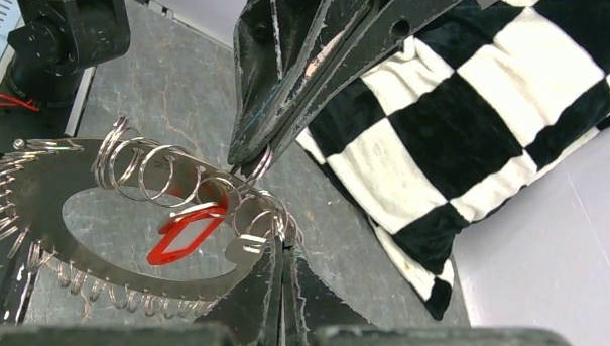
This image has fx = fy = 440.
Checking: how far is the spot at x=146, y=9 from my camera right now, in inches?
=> 25.6 in
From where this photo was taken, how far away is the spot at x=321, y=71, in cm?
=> 16.6 cm
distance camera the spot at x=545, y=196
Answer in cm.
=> 79.6 cm
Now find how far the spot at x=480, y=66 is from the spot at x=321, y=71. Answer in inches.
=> 21.2 in
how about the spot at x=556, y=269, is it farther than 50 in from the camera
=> no
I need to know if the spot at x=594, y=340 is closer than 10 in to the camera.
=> no
